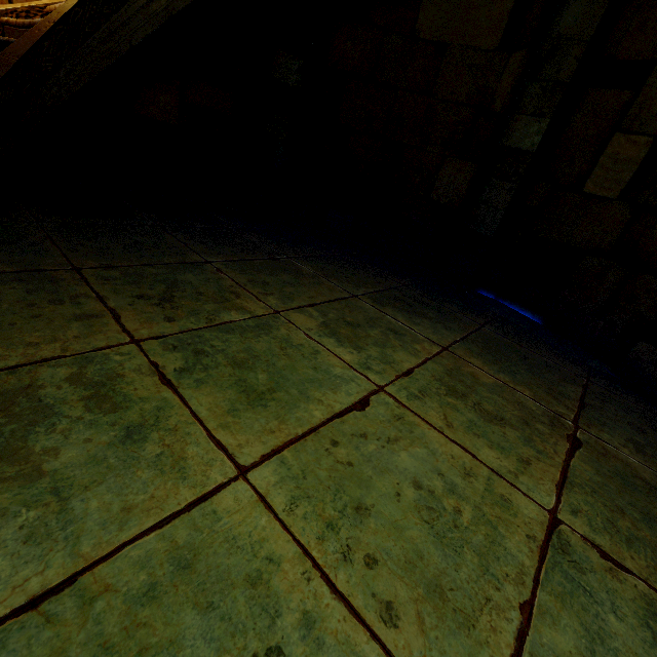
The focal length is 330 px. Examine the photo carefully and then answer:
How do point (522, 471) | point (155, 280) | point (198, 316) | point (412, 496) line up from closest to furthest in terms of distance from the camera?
point (412, 496), point (522, 471), point (198, 316), point (155, 280)

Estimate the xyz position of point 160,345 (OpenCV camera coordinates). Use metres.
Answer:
(-1.04, 0.10, 2.03)

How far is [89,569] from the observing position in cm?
102

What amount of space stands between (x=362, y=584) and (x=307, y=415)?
828mm

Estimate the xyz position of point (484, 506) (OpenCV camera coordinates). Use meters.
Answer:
(0.77, 0.88, 1.62)

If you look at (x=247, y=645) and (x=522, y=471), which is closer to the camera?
(x=247, y=645)

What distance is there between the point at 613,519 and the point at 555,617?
84 centimetres

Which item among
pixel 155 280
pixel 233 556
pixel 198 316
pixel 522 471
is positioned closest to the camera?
pixel 233 556

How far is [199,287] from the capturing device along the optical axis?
283 centimetres

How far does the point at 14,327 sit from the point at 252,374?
132 centimetres

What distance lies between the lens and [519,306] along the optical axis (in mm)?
4574

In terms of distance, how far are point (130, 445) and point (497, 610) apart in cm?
159

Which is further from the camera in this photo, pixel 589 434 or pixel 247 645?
pixel 589 434

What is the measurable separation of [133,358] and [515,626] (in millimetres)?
2116

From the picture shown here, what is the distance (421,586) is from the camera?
4.02 ft

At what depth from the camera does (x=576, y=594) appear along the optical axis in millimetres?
1354

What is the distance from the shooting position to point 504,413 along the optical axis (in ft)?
7.84

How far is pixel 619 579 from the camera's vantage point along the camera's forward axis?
4.81 feet

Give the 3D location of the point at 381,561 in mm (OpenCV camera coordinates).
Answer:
(204, 897, 1267)

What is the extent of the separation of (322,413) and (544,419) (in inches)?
69.1

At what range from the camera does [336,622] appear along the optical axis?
3.49 ft

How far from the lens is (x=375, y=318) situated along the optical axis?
3.24 metres

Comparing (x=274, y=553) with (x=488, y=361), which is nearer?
(x=274, y=553)
